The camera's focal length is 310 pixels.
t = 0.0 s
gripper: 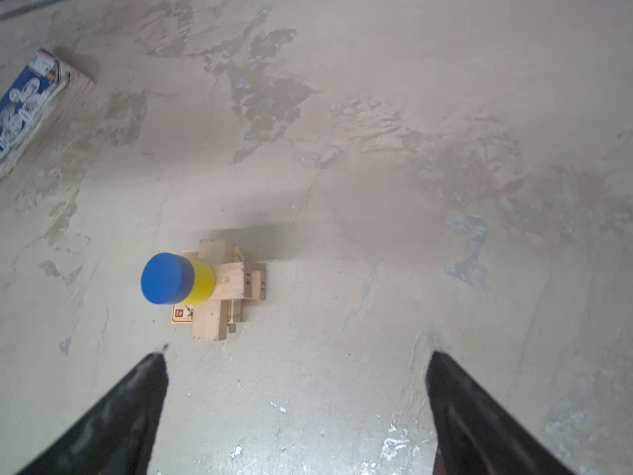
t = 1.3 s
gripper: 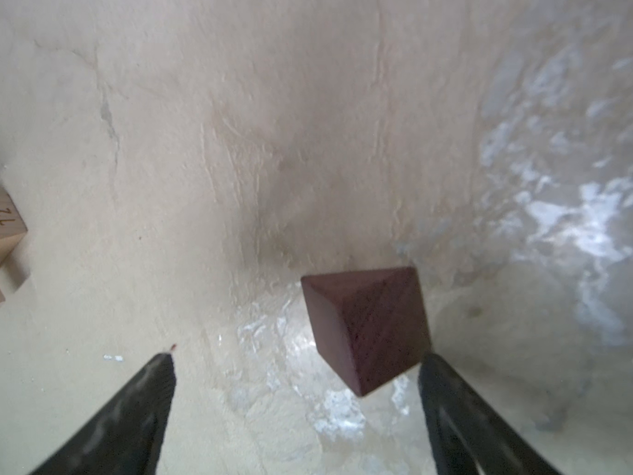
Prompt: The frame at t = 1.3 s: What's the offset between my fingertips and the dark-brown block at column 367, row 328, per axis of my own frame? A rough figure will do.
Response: right 2 cm; up 1 cm; forward 0 cm

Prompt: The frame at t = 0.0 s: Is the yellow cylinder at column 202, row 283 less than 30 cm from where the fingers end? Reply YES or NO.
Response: YES

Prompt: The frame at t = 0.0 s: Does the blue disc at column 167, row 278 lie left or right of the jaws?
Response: left

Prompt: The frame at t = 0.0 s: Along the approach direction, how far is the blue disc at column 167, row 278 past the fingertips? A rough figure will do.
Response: 9 cm

